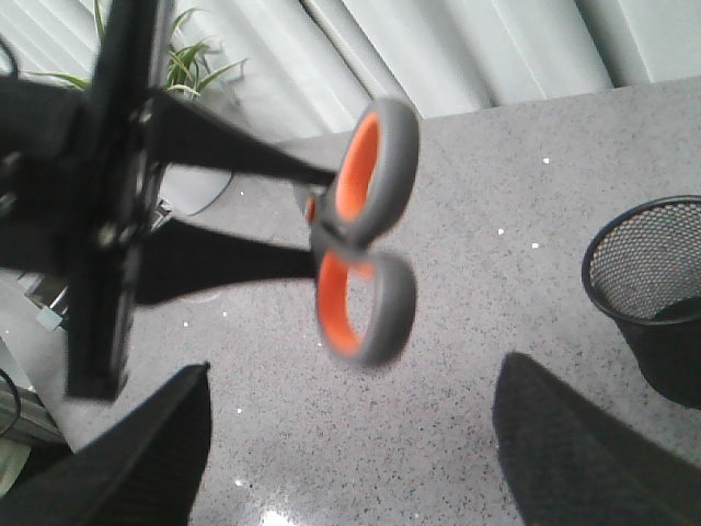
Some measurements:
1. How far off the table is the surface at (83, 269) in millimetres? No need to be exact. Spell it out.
two hundred ninety-six millimetres
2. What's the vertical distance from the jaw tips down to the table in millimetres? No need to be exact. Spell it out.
two hundred sixty-three millimetres
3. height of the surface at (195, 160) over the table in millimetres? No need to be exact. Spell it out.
two hundred ninety-two millimetres
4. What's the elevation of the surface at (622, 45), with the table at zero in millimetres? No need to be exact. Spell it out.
twenty-eight millimetres
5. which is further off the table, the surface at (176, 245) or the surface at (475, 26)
the surface at (176, 245)
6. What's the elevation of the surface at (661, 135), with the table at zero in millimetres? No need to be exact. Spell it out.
zero millimetres
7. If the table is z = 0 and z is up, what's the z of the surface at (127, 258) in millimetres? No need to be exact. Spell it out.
two hundred eighty-six millimetres
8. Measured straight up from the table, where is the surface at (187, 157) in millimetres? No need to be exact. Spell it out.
two hundred ninety-five millimetres
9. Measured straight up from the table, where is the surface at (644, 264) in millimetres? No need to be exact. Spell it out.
fifty-seven millimetres
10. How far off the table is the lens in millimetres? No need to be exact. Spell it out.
three hundred forty-four millimetres
